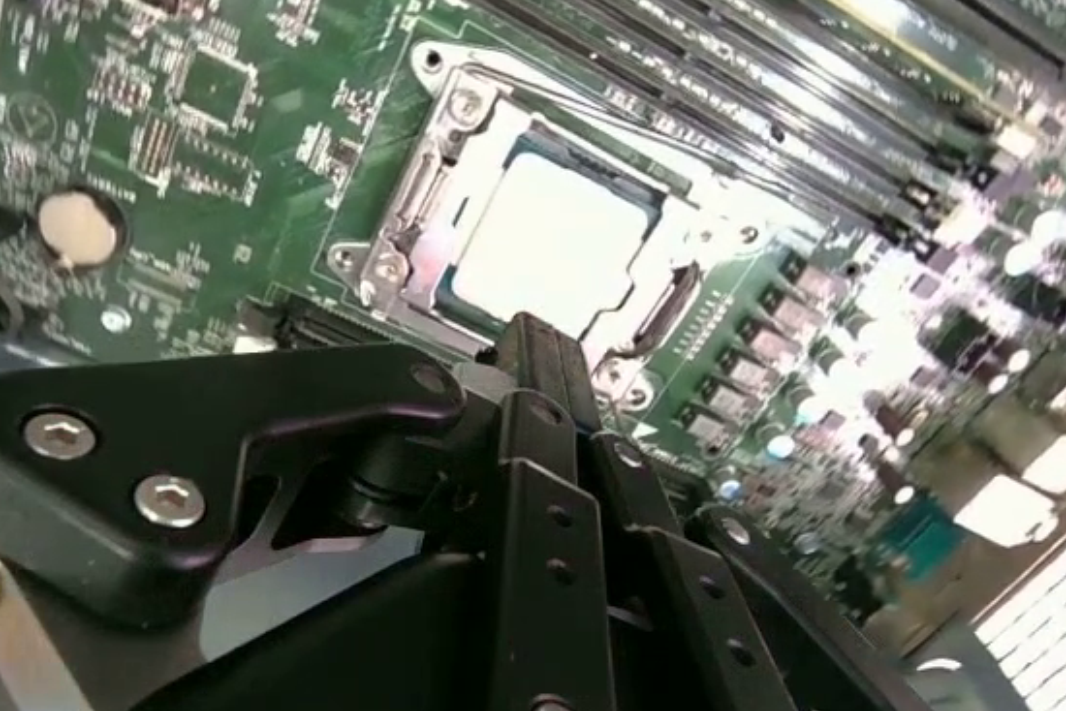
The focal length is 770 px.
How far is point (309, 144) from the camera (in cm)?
19.7
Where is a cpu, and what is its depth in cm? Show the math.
Location: (551, 243)
Edges: (483, 217), (625, 292)
Size in the image = sqrt((625 - 483)^2 + (292 - 217)^2) = 161 px
Actual size ≈ 4.4 cm
Distance from the camera = focal length * actual size / size in the image = 770 * 4.4 / 161 = 21.0 cm
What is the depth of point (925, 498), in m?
0.25
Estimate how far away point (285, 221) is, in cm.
20.7
